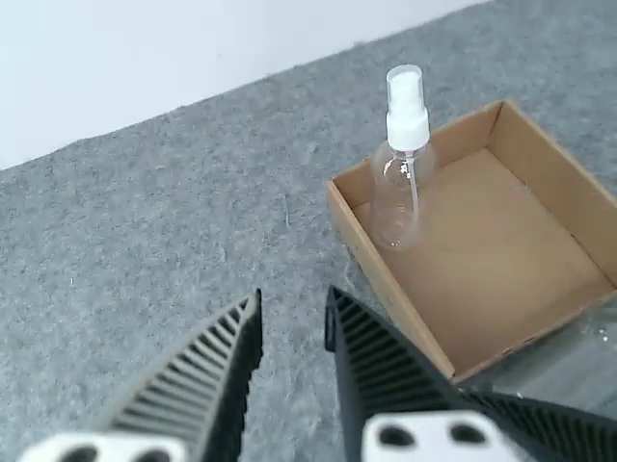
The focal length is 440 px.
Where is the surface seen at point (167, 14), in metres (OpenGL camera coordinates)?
(-0.104, 0.167, -0.345)

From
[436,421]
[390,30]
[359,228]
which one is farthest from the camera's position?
[390,30]

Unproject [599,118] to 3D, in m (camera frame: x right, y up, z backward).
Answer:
(0.222, 0.081, -0.326)

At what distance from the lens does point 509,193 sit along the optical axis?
0.974 feet

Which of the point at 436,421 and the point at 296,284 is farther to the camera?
the point at 296,284

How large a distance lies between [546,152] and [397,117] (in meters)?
0.113

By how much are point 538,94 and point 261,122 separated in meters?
0.217

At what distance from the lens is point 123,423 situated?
7.9 cm

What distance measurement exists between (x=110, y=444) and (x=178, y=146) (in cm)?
30.4

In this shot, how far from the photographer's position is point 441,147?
0.306 metres

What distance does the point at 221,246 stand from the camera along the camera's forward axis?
0.318 m

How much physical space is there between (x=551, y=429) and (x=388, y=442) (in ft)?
0.218

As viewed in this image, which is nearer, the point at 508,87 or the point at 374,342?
the point at 374,342

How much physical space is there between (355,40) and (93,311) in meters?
0.305

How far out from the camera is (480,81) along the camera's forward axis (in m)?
0.353

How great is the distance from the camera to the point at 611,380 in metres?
0.257

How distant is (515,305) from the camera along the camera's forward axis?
0.898ft

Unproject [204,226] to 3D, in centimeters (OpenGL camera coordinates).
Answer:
(-7.0, 0.1, -32.5)

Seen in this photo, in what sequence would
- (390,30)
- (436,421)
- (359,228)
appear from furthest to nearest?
(390,30) → (359,228) → (436,421)

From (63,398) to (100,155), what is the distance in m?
0.184

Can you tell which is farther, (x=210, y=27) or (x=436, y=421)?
(x=210, y=27)

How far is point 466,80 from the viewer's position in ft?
1.162

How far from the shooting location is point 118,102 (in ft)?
1.218
